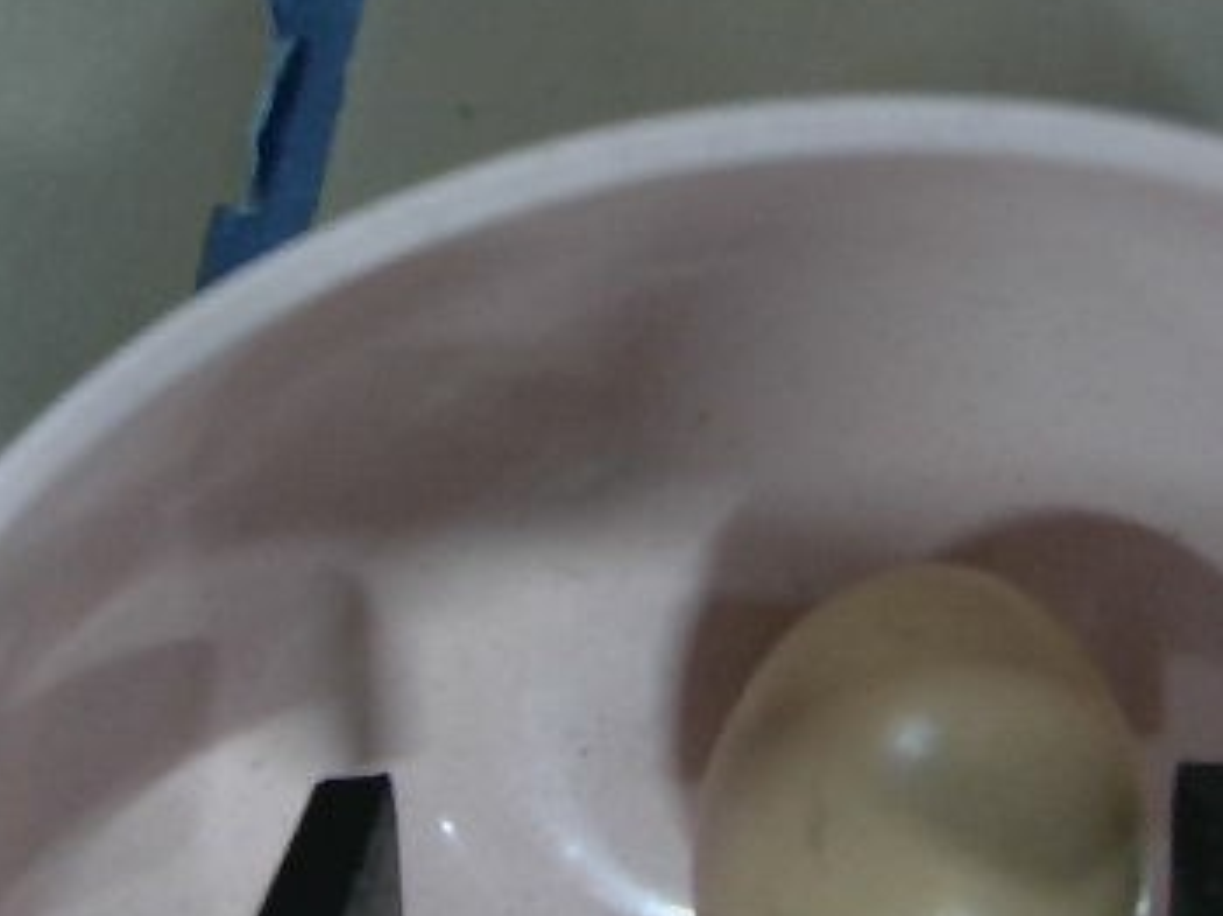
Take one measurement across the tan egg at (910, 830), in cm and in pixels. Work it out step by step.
Real size: about 4.1 cm
Edges: (697, 830), (1147, 830)
Size in pixels = 1147 - 697 = 450 px
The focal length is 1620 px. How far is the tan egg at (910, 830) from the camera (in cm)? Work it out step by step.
Distance = focal length * real size / size in pixels = 1620 * 4.1 / 450 = 14.8 cm
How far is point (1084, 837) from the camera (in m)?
0.142
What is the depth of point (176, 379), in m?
0.154
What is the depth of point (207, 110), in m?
0.159
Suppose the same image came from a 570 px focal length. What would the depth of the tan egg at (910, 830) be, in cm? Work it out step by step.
Distance = focal length * real size / size in pixels = 570 * 4.1 / 450 = 5.2 cm
